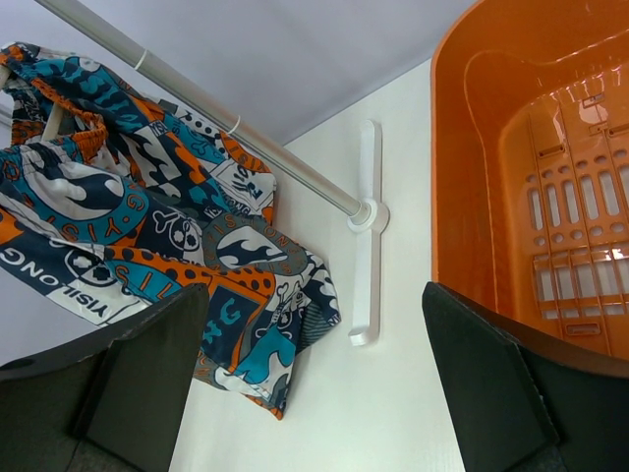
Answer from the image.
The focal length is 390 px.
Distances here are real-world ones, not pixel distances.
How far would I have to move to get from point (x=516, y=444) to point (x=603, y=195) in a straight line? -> 37.8 centimetres
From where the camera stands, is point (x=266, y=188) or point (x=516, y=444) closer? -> point (x=516, y=444)
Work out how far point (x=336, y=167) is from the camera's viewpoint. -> 68.7 centimetres
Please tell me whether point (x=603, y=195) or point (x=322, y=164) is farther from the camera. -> point (x=322, y=164)
